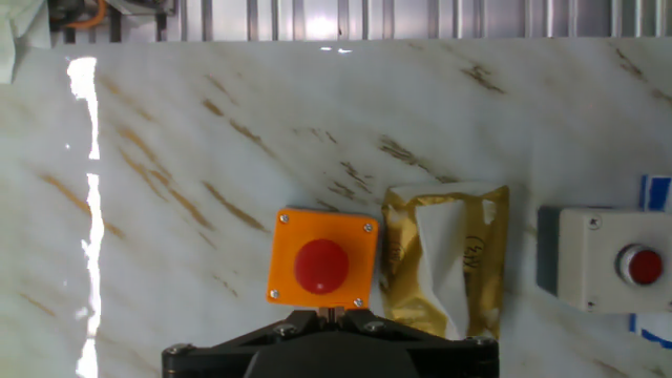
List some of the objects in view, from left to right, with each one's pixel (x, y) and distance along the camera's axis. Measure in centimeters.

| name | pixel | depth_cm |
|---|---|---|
| orange box with red button | [320, 259] | 33.3 |
| gold foil packet | [485, 218] | 36.0 |
| grey box with red button | [593, 259] | 34.2 |

